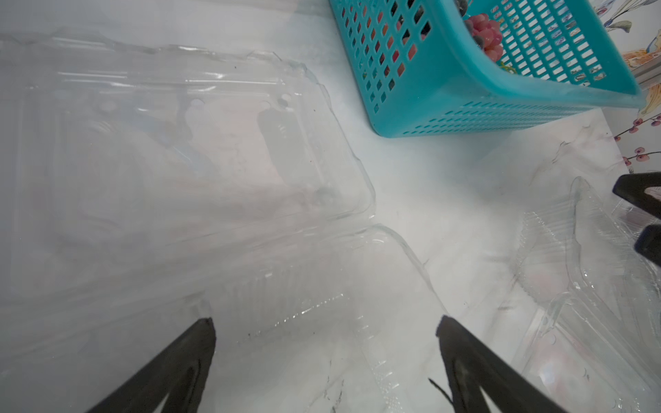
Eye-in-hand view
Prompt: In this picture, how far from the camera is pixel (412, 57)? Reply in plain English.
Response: The camera is separated from pixel (412, 57) by 5.7 inches.

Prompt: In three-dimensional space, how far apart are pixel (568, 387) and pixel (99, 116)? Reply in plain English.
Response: The estimated distance from pixel (99, 116) to pixel (568, 387) is 16.9 inches.

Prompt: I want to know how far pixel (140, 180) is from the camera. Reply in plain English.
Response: From the viewpoint of this photo, pixel (140, 180) is 4.9 inches away.

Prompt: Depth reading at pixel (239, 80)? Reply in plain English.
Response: The scene depth at pixel (239, 80) is 6.6 inches.

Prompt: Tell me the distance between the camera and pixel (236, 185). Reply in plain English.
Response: Measured from the camera, pixel (236, 185) is 5.8 inches away.

